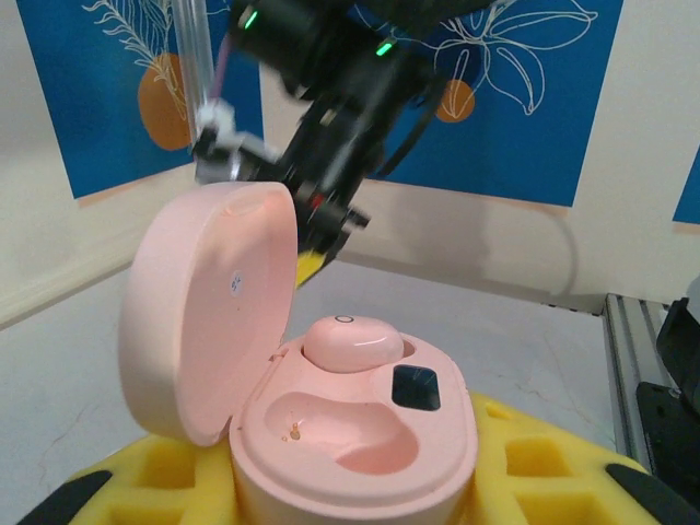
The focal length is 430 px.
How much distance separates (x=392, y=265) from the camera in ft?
2.578

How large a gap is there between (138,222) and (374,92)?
60.7 centimetres

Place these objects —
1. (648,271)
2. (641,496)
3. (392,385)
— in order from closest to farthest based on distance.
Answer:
1. (641,496)
2. (392,385)
3. (648,271)

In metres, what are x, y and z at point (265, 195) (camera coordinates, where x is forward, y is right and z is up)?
(0.087, -0.017, 0.014)

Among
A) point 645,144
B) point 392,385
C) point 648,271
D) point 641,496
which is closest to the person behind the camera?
point 641,496

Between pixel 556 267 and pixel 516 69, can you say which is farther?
pixel 556 267

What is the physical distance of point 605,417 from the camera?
0.426 meters

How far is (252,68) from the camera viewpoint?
74.5 cm

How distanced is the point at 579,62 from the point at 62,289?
78.8cm

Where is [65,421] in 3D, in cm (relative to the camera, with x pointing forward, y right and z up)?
(41.3, -27.8, -15.5)

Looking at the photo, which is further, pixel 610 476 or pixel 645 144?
pixel 645 144

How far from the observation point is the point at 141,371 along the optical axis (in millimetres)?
61

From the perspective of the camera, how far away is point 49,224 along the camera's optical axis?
601 millimetres

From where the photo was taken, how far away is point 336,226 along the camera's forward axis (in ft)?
0.931

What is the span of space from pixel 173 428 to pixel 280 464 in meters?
0.017

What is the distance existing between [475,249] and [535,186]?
0.450 ft

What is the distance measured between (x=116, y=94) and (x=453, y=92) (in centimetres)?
51.2

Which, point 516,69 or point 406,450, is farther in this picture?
point 516,69

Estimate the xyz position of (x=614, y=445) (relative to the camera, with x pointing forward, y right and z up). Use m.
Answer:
(0.396, 0.245, -0.171)

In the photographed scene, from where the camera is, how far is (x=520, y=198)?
25.49 inches

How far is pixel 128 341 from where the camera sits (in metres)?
0.061

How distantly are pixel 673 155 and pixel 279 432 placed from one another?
0.660 metres

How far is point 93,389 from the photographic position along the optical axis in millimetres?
452
